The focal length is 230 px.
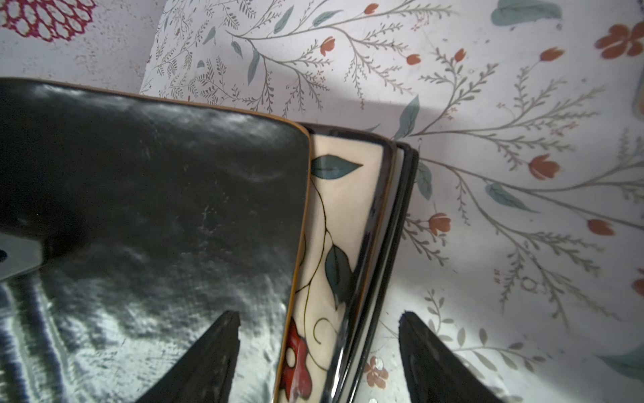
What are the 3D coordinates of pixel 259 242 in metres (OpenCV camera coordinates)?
(-0.035, 0.026, 0.131)

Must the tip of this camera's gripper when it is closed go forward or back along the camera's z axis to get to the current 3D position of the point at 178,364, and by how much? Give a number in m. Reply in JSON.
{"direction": "back", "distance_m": 0.029}

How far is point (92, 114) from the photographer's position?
139 millimetres

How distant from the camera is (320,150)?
0.13 m

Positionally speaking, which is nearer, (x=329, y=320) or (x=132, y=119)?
(x=329, y=320)

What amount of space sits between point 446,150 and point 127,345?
8.93 inches

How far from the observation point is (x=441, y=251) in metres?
0.13

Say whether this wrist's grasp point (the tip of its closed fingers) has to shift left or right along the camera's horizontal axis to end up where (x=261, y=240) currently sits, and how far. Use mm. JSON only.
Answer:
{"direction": "left", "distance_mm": 33}

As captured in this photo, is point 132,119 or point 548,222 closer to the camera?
point 548,222

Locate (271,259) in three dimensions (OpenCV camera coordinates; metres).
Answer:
(-0.027, 0.034, 0.129)

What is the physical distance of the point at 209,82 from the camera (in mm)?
301

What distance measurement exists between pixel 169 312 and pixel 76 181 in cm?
9.7

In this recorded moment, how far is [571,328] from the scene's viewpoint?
9.9 centimetres

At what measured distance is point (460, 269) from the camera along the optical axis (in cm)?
12.3

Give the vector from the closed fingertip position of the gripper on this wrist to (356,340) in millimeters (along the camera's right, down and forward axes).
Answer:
(19, 16, 17)

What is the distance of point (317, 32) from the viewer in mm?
207

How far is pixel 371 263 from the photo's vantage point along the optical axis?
11.1 centimetres

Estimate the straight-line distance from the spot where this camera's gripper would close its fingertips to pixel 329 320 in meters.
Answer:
0.02

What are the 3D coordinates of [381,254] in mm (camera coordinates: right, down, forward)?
(31, 28, 114)

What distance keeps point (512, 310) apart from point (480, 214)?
0.04 meters

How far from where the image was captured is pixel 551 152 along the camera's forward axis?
11.0 centimetres

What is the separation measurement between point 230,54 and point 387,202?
281 millimetres

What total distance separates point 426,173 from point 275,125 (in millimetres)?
97

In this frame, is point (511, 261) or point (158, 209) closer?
point (511, 261)

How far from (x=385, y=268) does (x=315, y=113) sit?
0.13 meters
